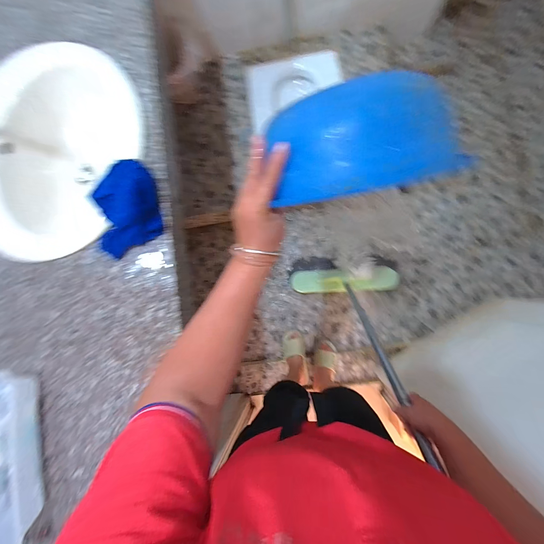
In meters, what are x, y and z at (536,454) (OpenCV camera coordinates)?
(0.529, 0.365, 0.519)

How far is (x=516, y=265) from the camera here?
116.7 centimetres

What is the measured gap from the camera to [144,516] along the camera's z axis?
177mm

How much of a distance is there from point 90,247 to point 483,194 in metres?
1.54

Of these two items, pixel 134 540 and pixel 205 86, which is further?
pixel 205 86

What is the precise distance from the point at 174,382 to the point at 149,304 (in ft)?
0.97

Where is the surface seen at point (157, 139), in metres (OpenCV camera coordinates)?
(-0.242, -0.282, 0.549)

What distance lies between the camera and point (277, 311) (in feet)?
4.06

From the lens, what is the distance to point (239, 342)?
32.9cm

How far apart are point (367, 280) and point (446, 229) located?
0.46 m

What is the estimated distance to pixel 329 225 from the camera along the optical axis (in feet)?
4.03

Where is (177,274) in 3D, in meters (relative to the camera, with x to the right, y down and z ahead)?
(-0.196, 0.006, 0.539)

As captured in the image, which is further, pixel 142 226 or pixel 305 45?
pixel 305 45

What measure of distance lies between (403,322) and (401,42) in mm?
1234

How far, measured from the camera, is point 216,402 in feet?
0.99

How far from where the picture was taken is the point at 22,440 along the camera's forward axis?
1.647 feet

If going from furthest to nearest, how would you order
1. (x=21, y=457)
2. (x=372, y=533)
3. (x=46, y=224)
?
1. (x=46, y=224)
2. (x=21, y=457)
3. (x=372, y=533)

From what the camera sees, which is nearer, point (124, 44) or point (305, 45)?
point (124, 44)

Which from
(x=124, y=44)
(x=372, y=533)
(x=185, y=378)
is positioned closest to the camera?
(x=372, y=533)

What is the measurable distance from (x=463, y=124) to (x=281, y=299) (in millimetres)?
1146

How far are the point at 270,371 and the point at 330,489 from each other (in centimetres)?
97.5

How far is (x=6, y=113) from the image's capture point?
60.1 centimetres

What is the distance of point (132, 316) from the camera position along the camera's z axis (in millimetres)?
536
